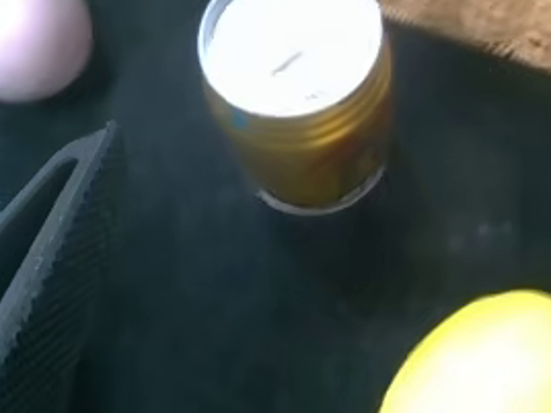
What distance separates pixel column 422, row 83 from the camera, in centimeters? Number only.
30
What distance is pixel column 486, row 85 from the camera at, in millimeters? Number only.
291
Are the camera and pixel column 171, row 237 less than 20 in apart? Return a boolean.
True
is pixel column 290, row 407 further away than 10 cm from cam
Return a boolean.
True
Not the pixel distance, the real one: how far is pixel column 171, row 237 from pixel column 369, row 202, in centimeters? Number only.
9
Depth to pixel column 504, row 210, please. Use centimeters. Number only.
27
